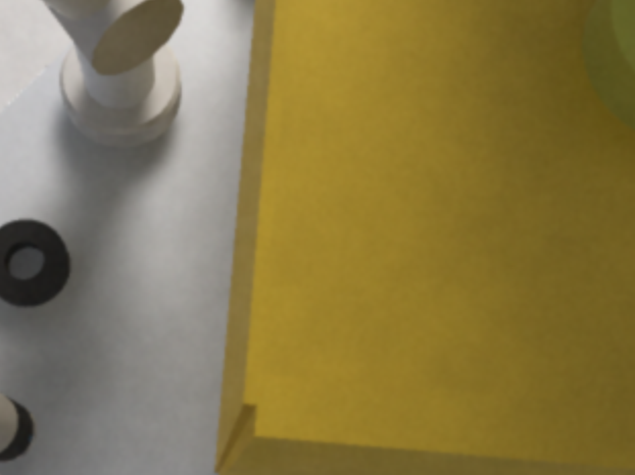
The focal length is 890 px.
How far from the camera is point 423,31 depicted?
0.877 ft

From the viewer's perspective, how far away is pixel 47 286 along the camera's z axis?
70.1cm

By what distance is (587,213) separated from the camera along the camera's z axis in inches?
10.11

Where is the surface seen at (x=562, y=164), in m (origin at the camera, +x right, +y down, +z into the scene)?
(0.068, -0.020, 0.260)

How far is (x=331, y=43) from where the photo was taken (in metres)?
0.26

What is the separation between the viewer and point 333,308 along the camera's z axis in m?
0.24

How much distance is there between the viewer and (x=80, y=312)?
71.7 cm

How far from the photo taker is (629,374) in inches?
9.63

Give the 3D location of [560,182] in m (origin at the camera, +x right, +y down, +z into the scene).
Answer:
(0.067, -0.015, 0.259)

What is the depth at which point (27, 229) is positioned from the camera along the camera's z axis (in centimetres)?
71.2

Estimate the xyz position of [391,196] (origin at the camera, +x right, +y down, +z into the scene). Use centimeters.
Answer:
(2.0, -1.1, 25.1)

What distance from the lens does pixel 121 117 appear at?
2.409ft
